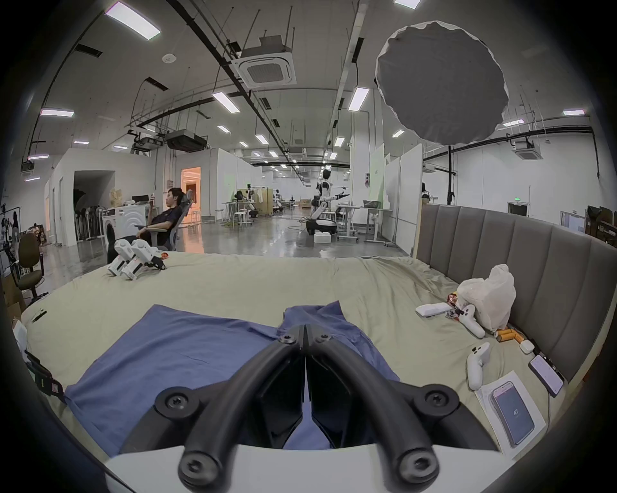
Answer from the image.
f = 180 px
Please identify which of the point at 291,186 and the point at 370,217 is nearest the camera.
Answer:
the point at 370,217
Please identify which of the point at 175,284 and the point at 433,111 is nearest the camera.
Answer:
the point at 175,284
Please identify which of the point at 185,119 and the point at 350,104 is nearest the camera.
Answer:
the point at 350,104
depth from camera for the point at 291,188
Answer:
approximately 6.97 meters
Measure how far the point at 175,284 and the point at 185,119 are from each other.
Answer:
approximately 7.75 meters
